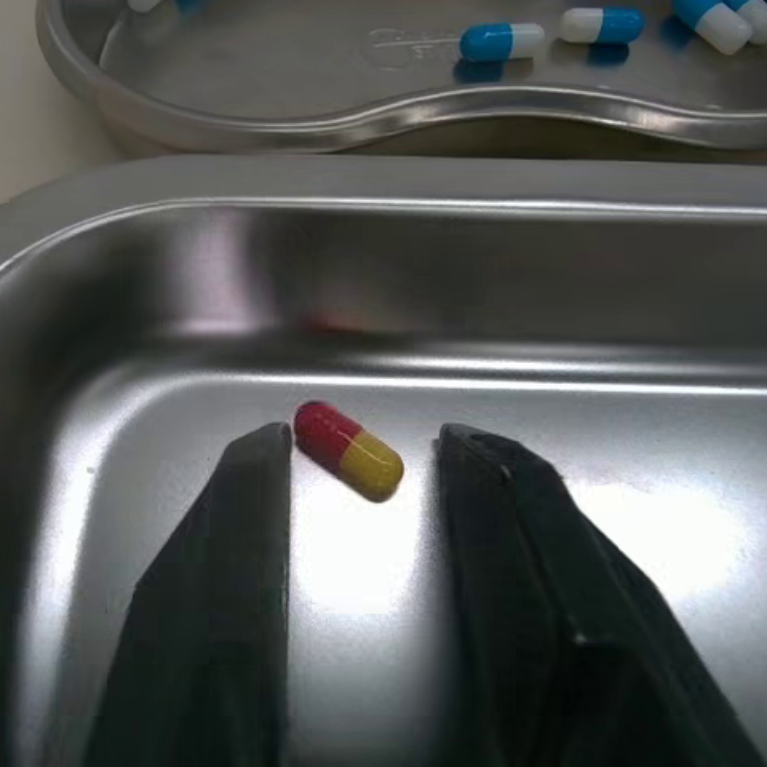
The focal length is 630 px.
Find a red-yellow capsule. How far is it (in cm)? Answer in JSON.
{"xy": [349, 449], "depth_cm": 9.7}
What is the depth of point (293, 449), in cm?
10.1
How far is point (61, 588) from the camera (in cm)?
9.1
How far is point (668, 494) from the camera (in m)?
0.10
